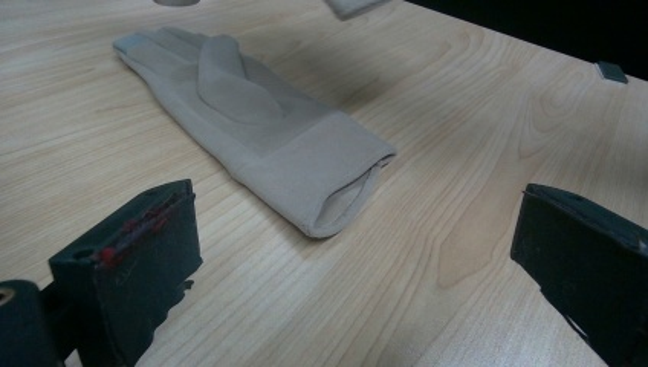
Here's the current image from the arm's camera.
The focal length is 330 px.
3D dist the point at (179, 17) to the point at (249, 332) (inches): 13.3
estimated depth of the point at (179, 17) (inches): 13.4
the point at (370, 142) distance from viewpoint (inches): 8.5
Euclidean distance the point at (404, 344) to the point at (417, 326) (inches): 0.4
